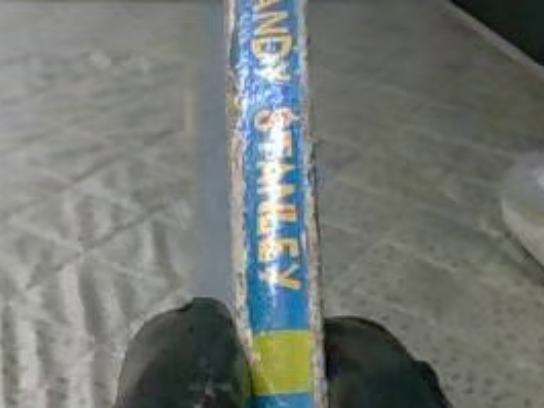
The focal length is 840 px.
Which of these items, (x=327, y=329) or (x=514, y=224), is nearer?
(x=327, y=329)

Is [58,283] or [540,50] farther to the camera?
[540,50]

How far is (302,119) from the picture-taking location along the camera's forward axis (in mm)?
98

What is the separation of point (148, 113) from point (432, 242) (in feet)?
1.251

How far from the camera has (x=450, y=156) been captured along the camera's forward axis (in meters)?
0.989

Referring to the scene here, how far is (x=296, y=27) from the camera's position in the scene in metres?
0.106

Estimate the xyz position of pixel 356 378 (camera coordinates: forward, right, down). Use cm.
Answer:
(7.9, 0.8, 1.7)

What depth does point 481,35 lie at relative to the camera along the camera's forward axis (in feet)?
4.479

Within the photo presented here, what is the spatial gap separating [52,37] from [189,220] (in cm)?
51.1

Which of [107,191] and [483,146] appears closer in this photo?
[107,191]

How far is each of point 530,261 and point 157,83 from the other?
0.525 m

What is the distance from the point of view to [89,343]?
24.87 inches

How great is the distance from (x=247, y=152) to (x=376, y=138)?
92.7 cm

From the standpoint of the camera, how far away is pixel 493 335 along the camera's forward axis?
0.706 metres

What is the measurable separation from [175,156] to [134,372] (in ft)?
2.770

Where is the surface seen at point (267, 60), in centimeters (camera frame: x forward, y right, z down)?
(10.3, -0.1, -1.7)

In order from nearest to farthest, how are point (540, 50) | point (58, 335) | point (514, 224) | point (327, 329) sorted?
point (327, 329), point (58, 335), point (514, 224), point (540, 50)

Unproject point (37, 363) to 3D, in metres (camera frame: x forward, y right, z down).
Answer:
(0.606, -0.175, 0.120)

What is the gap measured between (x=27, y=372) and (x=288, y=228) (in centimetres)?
55.2

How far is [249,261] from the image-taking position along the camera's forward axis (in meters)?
0.088

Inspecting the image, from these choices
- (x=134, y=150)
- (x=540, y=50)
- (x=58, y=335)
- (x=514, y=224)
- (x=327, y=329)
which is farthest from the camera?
(x=540, y=50)

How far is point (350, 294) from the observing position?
733 mm

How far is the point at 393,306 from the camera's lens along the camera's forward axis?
0.725 metres
